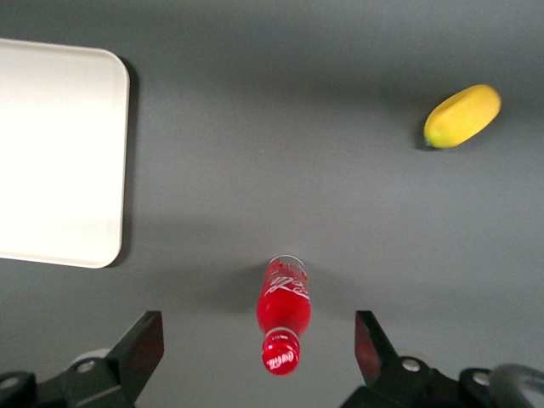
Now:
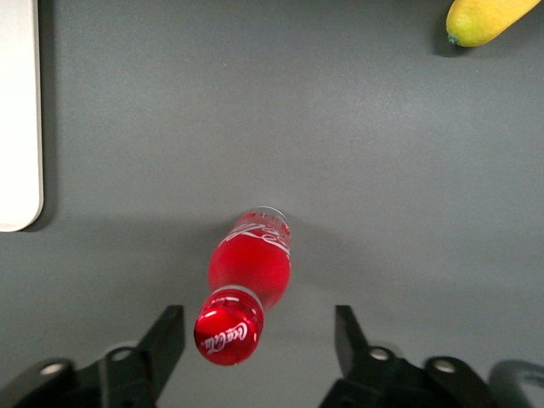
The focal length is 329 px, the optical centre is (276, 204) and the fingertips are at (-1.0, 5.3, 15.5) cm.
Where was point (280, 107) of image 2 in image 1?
[301, 183]
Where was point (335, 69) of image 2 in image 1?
[341, 156]
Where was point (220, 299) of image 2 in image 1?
[277, 338]
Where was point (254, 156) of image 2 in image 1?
[280, 218]
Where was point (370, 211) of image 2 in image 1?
[366, 261]
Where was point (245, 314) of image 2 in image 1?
[291, 346]
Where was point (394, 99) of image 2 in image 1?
[385, 180]
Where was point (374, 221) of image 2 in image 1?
[370, 268]
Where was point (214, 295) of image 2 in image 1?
[270, 334]
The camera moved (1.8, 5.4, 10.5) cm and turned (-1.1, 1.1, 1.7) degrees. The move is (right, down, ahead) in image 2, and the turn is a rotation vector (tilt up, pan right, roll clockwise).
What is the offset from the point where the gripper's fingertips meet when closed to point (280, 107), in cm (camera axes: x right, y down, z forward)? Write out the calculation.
In image 1: (301, 183)
Lens distortion: small
Without the rotation = (301, 183) rotated by (1.1, -1.1, -1.7) degrees = (294, 176)
Disparity in y = 176 - 107 = 69 px
Pixels from centre = 176 - 204 = -28 px
Depth = (focal length * move down - pixels from centre * move ahead) / disparity = (329 * 5.4 - (-28) * 10.5) / 69 = (1776.6 - (-294)) / 69 = 2070.6 / 69 = 30.0 cm
Right of the camera = (x - centre x) * depth / focal length = (280 - 276) * 30.0 / 329 = 0.4 cm
Down from the camera = (y - centre y) * depth / focal length = (107 - 204) * 30.0 / 329 = -8.8 cm
Offset = (right, down, depth) - fingertips = (0.4, -8.8, 30.0) - (-1.0, 5.3, 15.5) = (1.4, -14.1, 14.5) cm
Would the fingertips close on that exact spot? no
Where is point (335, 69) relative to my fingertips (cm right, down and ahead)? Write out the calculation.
In image 1: (341, 156)
Lens distortion: small
Without the rotation = (341, 156) rotated by (1.1, -1.1, -1.7) degrees = (333, 148)
Disparity in y = 148 - 69 = 79 px
Pixels from centre = 148 - 204 = -56 px
Depth = (focal length * move down - pixels from centre * move ahead) / disparity = (329 * 5.4 - (-56) * 10.5) / 79 = (1776.6 - (-588)) / 79 = 2364.6 / 79 = 29.9 cm
Right of the camera = (x - centre x) * depth / focal length = (335 - 276) * 29.9 / 329 = 5.4 cm
Down from the camera = (y - centre y) * depth / focal length = (69 - 204) * 29.9 / 329 = -12.3 cm
Offset = (right, down, depth) - fingertips = (5.4, -12.3, 29.9) - (-1.0, 5.3, 15.5) = (6.4, -17.6, 14.4) cm
Would the fingertips close on that exact spot? no
